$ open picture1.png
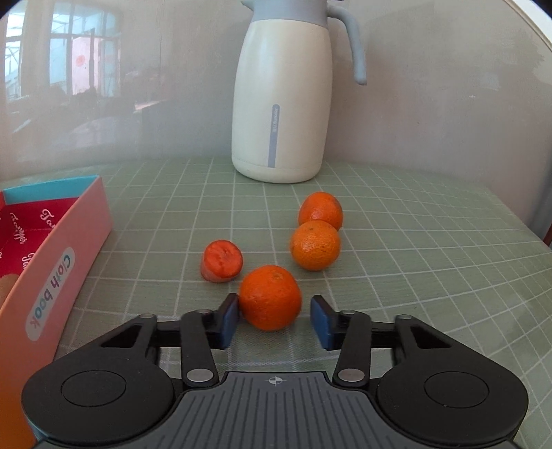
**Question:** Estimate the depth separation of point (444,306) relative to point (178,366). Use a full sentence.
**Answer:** How much farther point (444,306) is than point (178,366) from the camera: 5.0 centimeters.

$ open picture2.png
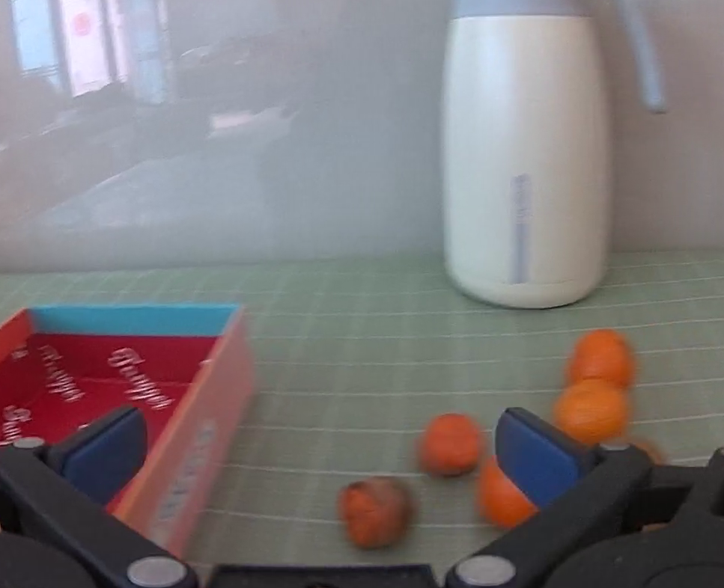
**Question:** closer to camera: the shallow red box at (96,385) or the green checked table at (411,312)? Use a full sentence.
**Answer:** Of the shallow red box at (96,385) and the green checked table at (411,312), nearest the camera position is the shallow red box.

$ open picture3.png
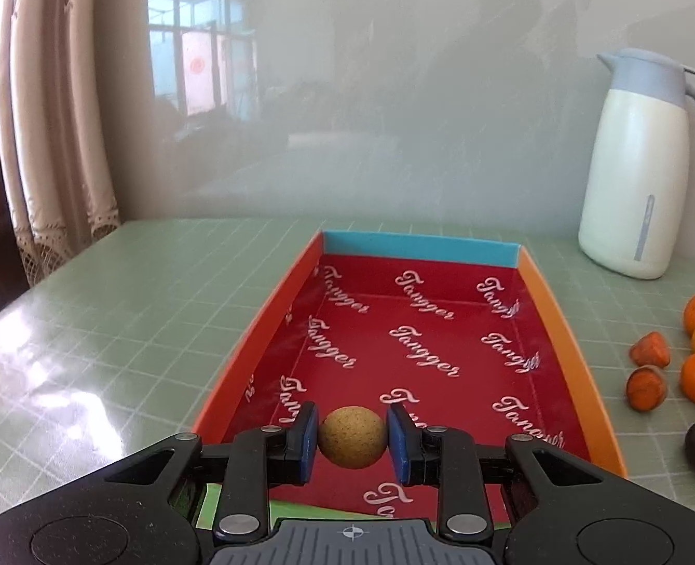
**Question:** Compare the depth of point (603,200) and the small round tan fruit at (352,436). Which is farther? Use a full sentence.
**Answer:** Of point (603,200) and the small round tan fruit at (352,436), the one farther from the camera is point (603,200).

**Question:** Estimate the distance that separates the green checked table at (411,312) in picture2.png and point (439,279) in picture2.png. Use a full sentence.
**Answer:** The actual distance between the green checked table at (411,312) in picture2.png and point (439,279) in picture2.png is close to 6.1 centimeters.

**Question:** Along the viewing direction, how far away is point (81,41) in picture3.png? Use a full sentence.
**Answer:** The distance between the lens and point (81,41) in picture3.png is 42.8 centimeters.

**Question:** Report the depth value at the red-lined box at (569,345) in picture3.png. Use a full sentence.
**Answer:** Along the camera's viewing axis, the red-lined box at (569,345) in picture3.png is 17.6 centimeters out.

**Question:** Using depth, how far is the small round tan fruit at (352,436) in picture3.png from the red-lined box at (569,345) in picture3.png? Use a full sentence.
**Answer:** As the crow flies, the small round tan fruit at (352,436) in picture3.png to the red-lined box at (569,345) in picture3.png is 13.0 centimeters.

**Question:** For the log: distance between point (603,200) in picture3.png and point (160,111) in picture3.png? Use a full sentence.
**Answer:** The actual distance between point (603,200) in picture3.png and point (160,111) in picture3.png is close to 64.1 centimeters.

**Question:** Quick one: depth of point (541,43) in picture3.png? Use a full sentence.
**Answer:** The photo places point (541,43) in picture3.png at a depth of 38.3 centimeters.

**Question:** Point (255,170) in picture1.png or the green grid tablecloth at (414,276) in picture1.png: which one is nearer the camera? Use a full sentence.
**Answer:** In the comparison between point (255,170) in picture1.png and the green grid tablecloth at (414,276) in picture1.png, the closer to the camera is the green grid tablecloth at (414,276) in picture1.png.

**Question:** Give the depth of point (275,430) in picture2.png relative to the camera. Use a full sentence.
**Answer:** The camera sees point (275,430) in picture2.png at a depth of 30.3 centimeters.

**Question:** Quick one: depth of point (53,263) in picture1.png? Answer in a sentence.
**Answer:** The camera's distance to point (53,263) in picture1.png comes out to 12.2 centimeters.

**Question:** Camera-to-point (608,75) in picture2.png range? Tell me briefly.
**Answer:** Point (608,75) in picture2.png sits 43.2 centimeters from the camera.

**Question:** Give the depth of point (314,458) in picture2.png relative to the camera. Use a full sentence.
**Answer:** In camera coordinates, point (314,458) in picture2.png has a depth of 28.0 centimeters.

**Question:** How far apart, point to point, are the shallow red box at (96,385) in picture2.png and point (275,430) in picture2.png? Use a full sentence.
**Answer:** Measured point to point, the shallow red box at (96,385) in picture2.png and point (275,430) in picture2.png are 13.8 centimeters apart.

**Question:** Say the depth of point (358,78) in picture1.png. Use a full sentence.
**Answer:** In camera coordinates, point (358,78) in picture1.png has a depth of 26.7 centimeters.

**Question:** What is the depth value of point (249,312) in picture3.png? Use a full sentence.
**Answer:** Point (249,312) in picture3.png lies at roughly 31.3 centimeters from the camera.

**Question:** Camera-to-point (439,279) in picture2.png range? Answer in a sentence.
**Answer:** The camera's distance to point (439,279) in picture2.png comes out to 46.2 centimeters.

